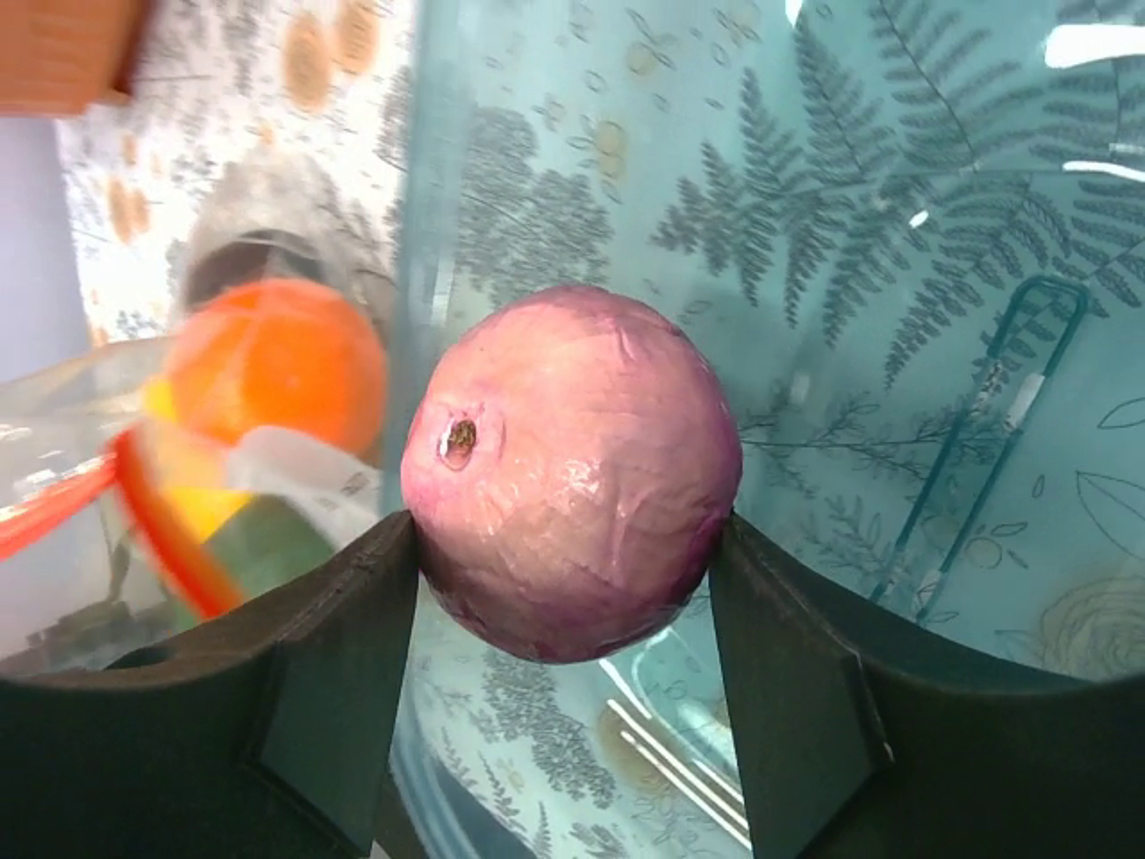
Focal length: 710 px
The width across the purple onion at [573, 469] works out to 6.1 centimetres.
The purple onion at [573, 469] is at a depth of 11.5 centimetres.
